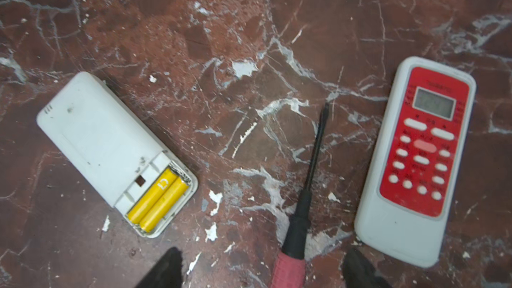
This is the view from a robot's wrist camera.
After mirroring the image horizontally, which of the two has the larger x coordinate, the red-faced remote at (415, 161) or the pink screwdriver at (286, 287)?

the pink screwdriver

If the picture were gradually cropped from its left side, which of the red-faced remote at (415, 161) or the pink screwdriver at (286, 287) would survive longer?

the red-faced remote

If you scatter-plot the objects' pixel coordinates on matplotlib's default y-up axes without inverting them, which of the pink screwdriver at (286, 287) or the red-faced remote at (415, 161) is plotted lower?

the red-faced remote

